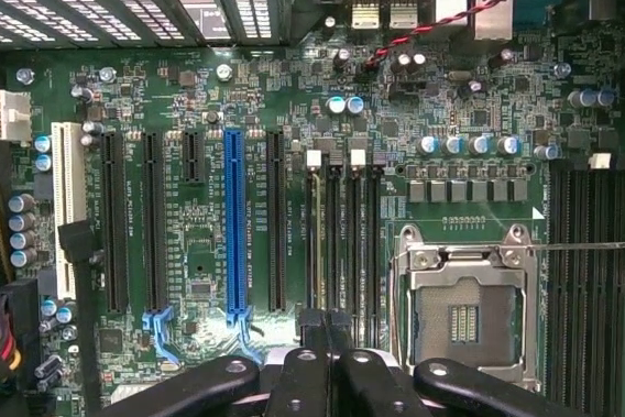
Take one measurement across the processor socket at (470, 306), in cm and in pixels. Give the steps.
Physical size ≈ 6.8 cm
Opposite edges: (405, 307), (536, 306)
Size in the image = √((536 - 405)² + (307 - 306)²) = 131 px
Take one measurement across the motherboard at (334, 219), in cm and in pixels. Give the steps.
Physical size ≈ 28.5 cm
Opposite edges: (16, 234), (574, 209)
Size in the image = √((574 - 16)² + (234 - 209)²) = 559 px
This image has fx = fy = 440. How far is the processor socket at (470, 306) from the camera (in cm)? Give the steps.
Distance = focal length · physical size / size in the image = 440 · 6.8 / 131 = 22.8 cm
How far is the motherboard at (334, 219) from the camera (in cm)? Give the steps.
Distance = focal length · physical size / size in the image = 440 · 28.5 / 559 = 22.4 cm
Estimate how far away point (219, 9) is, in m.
0.167
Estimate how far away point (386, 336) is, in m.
0.224
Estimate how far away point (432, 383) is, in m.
0.092
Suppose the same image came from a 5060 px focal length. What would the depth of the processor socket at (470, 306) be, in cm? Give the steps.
Distance = focal length · physical size / size in the image = 5060 · 6.8 / 131 = 262.7 cm
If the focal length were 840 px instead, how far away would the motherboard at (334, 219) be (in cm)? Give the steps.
Distance = focal length · physical size / size in the image = 840 · 28.5 / 559 = 42.8 cm
